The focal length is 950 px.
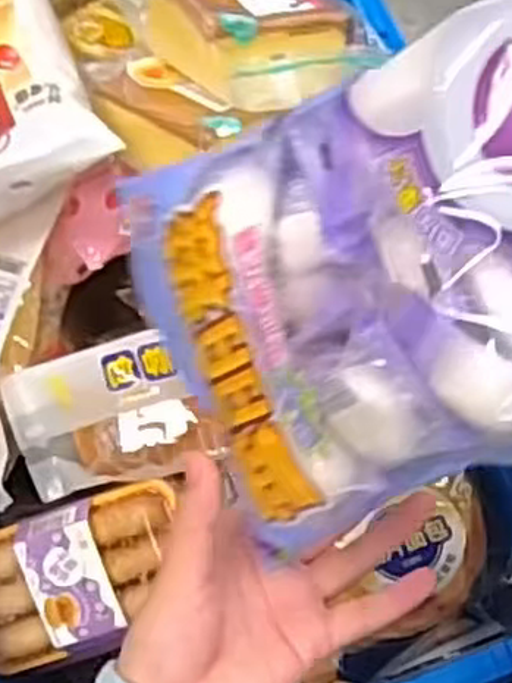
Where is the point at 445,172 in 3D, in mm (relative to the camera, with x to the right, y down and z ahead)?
(50, -43, 258)

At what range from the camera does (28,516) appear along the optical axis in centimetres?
61.3

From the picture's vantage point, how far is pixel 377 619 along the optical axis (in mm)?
356

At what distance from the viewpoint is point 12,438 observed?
61.5 cm

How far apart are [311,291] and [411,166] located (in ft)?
0.206

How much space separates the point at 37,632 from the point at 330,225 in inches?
16.28

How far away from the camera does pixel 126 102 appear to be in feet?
1.935

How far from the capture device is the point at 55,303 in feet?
2.136

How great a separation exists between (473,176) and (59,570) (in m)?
0.425

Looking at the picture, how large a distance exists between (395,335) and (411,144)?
5.0 centimetres

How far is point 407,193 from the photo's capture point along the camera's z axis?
263 millimetres

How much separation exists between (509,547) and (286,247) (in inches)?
13.80

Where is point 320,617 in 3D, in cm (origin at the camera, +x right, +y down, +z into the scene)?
(2.5, 11.0, 36.9)

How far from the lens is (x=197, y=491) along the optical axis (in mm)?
337

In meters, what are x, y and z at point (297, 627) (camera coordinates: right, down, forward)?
(0.016, 0.113, 0.366)

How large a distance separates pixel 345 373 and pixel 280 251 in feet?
0.182

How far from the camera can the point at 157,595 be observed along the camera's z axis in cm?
34.6

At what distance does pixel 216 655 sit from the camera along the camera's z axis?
1.168 ft
